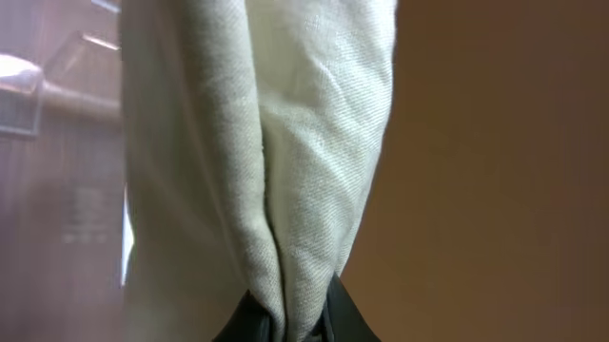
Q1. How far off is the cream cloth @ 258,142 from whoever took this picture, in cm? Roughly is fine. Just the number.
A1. 8

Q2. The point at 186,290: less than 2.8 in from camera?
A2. no

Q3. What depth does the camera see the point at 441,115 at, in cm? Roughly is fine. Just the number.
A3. 31

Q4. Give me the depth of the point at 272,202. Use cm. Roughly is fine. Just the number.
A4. 8

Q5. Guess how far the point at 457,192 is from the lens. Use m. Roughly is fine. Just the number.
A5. 0.29

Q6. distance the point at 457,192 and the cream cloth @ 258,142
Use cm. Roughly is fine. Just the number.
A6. 26

